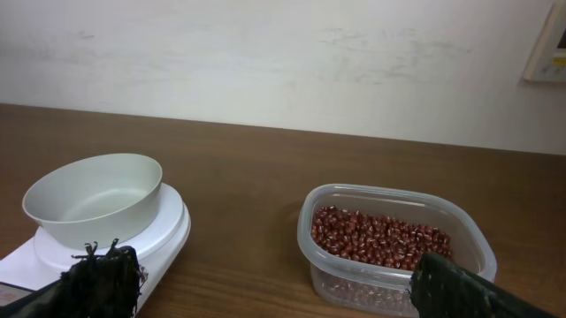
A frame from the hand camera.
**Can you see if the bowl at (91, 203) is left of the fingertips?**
yes

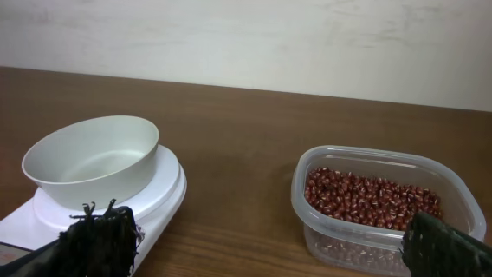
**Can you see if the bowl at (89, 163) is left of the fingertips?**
yes

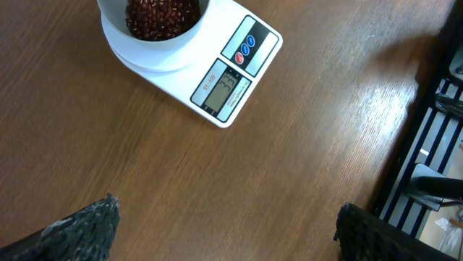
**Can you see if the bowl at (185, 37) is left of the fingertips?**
yes

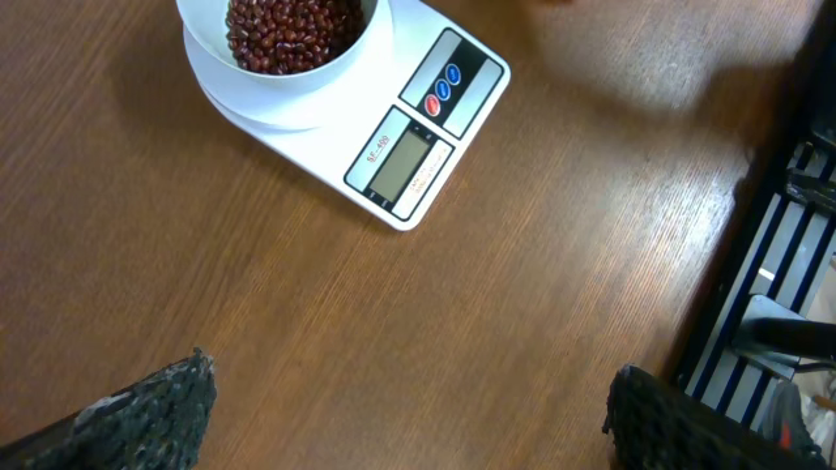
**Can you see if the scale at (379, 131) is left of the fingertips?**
yes

